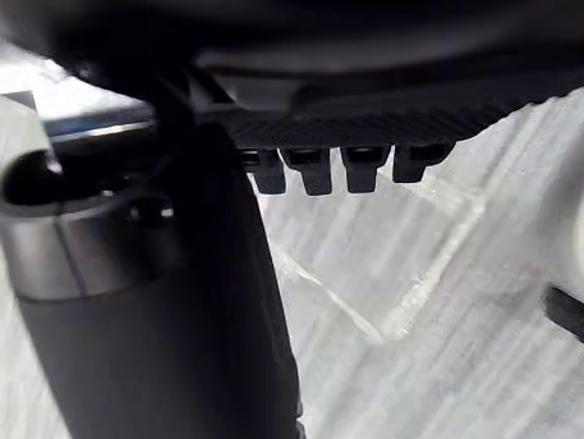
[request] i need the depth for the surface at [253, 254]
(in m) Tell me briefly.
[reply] 0.057 m or so.
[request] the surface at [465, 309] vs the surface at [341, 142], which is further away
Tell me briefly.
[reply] That would be the surface at [465, 309].
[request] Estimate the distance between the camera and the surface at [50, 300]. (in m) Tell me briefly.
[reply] Maybe 0.046 m.
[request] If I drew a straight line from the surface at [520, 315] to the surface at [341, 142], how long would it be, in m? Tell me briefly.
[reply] Around 0.537 m, point to point.
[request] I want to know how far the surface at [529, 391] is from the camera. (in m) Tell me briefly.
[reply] I'd estimate 0.473 m.
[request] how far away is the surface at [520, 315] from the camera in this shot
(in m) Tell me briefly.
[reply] The surface at [520, 315] sits about 0.484 m away.
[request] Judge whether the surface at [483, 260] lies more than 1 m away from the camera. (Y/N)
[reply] N
